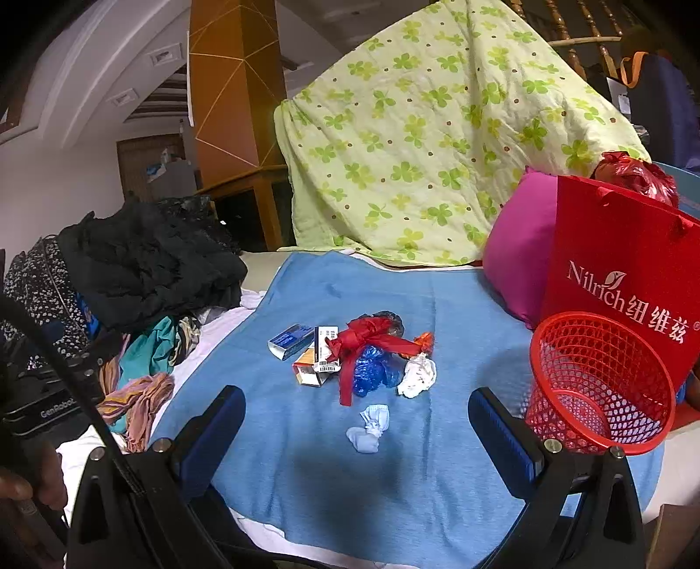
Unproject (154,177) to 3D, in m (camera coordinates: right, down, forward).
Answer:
(-3.195, -2.080, 3.014)

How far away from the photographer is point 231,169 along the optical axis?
3.404 feet

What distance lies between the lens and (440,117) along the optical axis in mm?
872

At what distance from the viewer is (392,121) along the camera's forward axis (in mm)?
944

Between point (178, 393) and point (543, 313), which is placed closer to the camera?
point (543, 313)

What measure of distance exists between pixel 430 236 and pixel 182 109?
503.3 cm

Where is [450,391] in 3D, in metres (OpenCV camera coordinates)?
(0.157, 0.137, 0.405)

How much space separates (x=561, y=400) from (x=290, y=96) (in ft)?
5.50

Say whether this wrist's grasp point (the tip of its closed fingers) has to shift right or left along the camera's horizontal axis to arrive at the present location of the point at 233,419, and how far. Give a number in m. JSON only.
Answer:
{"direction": "left", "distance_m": 0.049}

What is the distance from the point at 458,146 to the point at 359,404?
1.04 metres

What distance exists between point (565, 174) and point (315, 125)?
105.0cm

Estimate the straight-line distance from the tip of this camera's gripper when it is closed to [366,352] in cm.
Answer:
31.4

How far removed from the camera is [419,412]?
381 mm

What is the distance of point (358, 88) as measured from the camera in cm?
91.3

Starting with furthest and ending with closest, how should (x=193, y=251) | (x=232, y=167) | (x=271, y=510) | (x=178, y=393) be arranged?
(x=232, y=167) > (x=193, y=251) > (x=178, y=393) > (x=271, y=510)

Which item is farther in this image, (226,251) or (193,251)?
(226,251)

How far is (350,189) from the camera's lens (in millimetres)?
1065

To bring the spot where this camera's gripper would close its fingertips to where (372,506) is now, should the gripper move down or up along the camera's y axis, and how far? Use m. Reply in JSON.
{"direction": "down", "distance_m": 0.206}

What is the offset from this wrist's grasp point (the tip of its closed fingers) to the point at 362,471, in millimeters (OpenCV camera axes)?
(9, 180, 179)

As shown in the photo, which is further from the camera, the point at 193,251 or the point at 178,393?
the point at 193,251

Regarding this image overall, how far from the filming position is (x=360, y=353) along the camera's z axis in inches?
17.26

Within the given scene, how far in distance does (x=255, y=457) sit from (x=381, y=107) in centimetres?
127.6

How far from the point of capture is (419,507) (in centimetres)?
24.9

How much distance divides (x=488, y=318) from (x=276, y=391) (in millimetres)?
485

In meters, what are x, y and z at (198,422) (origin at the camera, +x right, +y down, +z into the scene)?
(-0.053, 0.039, 0.074)

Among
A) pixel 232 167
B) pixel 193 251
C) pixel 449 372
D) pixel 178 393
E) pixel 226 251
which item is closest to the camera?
pixel 449 372

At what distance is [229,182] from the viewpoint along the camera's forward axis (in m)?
1.06
